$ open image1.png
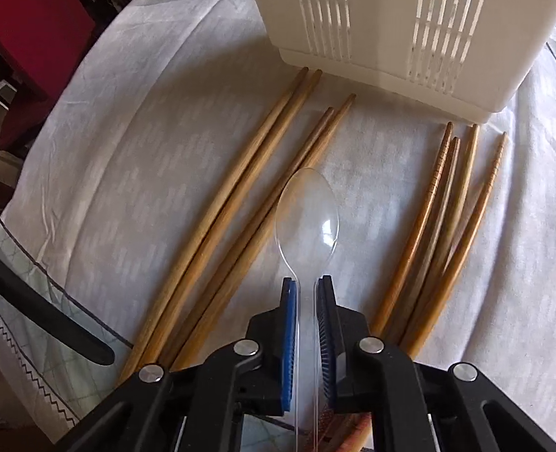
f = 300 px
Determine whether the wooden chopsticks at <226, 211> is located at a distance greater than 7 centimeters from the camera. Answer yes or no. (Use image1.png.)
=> Yes
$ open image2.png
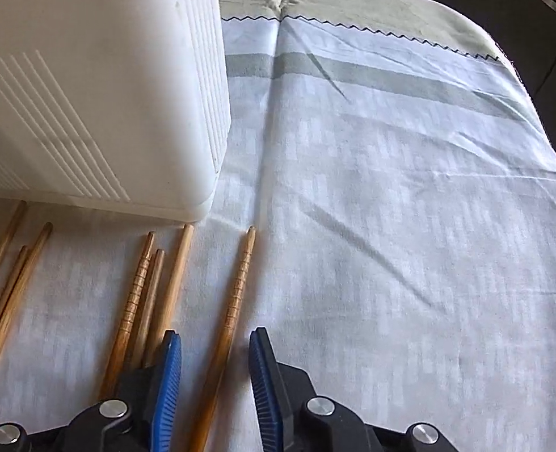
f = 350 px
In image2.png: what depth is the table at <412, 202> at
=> Approximately 15.8 centimeters
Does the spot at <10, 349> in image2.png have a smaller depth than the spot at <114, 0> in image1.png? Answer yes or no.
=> Yes
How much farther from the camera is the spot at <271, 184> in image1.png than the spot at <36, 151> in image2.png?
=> 5.2 centimeters
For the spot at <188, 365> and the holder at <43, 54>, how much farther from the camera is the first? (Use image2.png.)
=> Approximately 5.9 centimeters
